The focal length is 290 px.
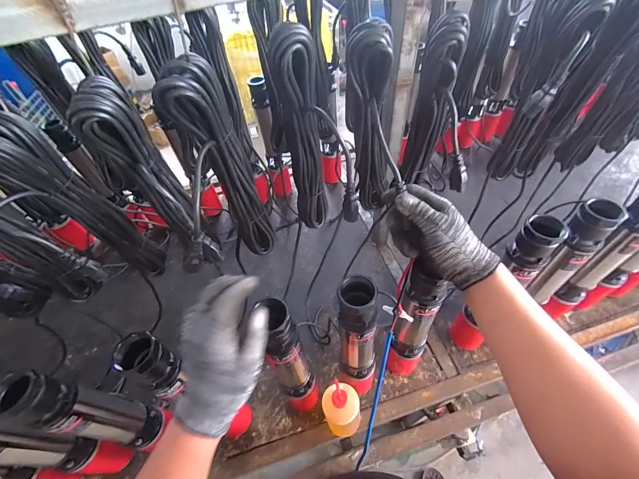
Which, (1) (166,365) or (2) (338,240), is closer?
(1) (166,365)

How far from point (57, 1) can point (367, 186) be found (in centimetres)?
47.2

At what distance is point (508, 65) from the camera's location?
1056 millimetres

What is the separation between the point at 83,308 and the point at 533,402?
3.816 ft

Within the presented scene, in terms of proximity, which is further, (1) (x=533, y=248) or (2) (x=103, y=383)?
(2) (x=103, y=383)

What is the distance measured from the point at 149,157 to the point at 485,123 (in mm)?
1235

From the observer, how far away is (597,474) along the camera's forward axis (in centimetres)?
26.6

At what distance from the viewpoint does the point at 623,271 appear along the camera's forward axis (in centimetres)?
67.0

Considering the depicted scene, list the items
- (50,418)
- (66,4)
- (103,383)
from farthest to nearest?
1. (103,383)
2. (50,418)
3. (66,4)

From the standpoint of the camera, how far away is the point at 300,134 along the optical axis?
431mm

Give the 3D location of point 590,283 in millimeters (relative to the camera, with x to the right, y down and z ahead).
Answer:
(592, 96, 641)

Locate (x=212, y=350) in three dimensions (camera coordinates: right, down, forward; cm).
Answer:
(-11.3, 11.7, 31.0)

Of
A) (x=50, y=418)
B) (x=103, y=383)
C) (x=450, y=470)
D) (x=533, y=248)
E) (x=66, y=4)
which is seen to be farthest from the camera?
(x=450, y=470)

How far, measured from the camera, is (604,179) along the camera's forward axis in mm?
1125

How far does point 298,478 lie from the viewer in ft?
2.054

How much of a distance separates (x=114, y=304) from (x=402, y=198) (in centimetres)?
100.4

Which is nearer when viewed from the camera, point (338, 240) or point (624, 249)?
point (624, 249)

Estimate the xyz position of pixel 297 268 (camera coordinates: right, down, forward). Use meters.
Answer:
(-0.075, 0.097, 0.991)

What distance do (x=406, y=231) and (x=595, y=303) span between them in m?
0.756

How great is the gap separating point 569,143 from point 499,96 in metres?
0.544

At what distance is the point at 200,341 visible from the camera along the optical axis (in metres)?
0.314

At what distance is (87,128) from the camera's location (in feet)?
1.039

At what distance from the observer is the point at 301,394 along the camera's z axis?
59.8 cm
